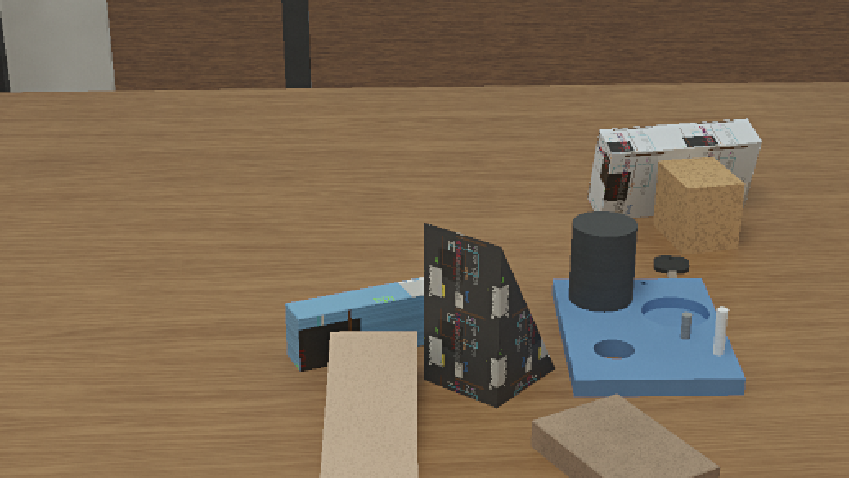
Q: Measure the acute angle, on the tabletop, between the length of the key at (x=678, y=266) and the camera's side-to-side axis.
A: roughly 83°
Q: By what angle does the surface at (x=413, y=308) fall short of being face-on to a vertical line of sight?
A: roughly 90°
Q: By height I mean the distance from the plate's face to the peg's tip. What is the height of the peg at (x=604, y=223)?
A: roughly 0.058 meters
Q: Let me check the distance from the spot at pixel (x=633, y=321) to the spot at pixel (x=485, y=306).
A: roughly 0.153 meters
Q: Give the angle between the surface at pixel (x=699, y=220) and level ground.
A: roughly 90°
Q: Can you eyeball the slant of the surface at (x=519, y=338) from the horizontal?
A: roughly 90°
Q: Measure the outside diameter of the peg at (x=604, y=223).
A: roughly 0.047 meters
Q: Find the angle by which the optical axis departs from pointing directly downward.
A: roughly 66°
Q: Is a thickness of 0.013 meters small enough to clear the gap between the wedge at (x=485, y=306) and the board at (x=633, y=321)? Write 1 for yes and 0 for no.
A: 0
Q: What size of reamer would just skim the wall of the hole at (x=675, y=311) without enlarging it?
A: roughly 0.049 meters
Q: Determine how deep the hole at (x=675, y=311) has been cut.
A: roughly 0.009 meters
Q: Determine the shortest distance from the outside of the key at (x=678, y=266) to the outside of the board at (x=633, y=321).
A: roughly 0.004 meters
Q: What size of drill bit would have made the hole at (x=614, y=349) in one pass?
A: roughly 0.028 meters
